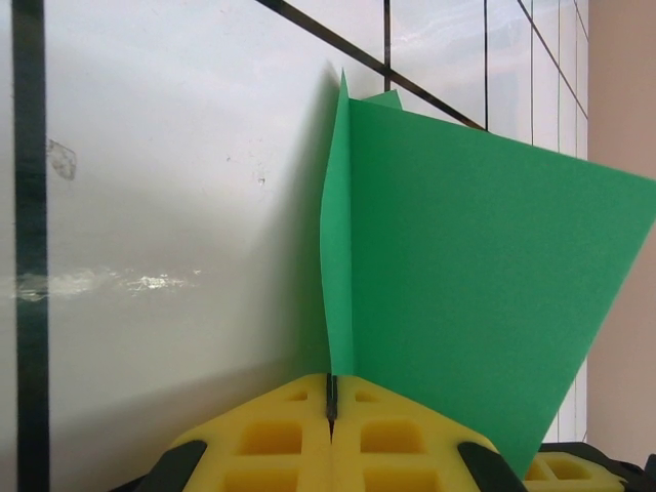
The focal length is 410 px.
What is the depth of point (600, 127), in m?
0.557
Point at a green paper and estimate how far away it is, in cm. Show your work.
Location: (479, 250)
Edges: (321, 248), (597, 331)
Apparent span = √((597 − 321)² + (331 − 248)²) = 288 px
Physical span ≈ 6.3 cm
Distance = focal length × physical span ÷ apparent span = 410 × 6.3 ÷ 288 = 9.0 cm
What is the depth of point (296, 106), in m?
0.101
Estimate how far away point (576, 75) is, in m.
0.440
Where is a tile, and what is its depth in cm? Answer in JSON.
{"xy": [438, 41], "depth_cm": 16.5}
